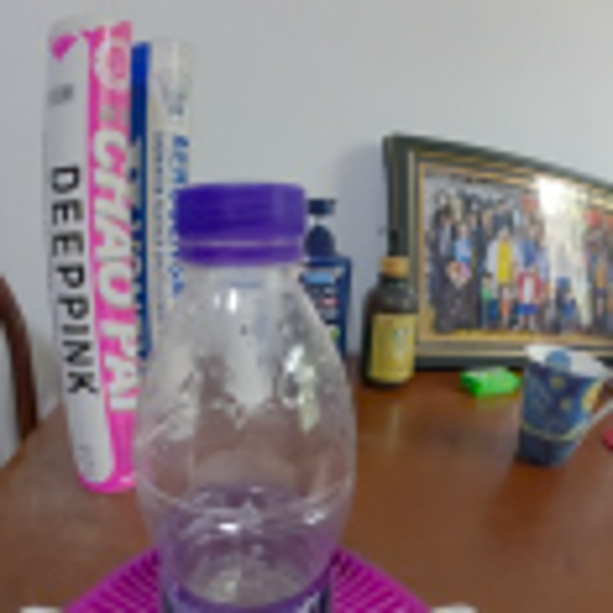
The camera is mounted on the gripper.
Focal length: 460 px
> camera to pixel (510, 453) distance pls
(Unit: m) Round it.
about 0.43 m
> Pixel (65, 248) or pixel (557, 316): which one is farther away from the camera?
pixel (557, 316)
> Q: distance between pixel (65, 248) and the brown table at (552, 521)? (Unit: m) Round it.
about 0.44 m
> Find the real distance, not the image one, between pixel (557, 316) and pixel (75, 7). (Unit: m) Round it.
about 0.94 m
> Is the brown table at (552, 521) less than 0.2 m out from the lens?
no
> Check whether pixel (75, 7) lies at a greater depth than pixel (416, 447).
yes
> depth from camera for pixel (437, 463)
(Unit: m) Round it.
about 0.41 m
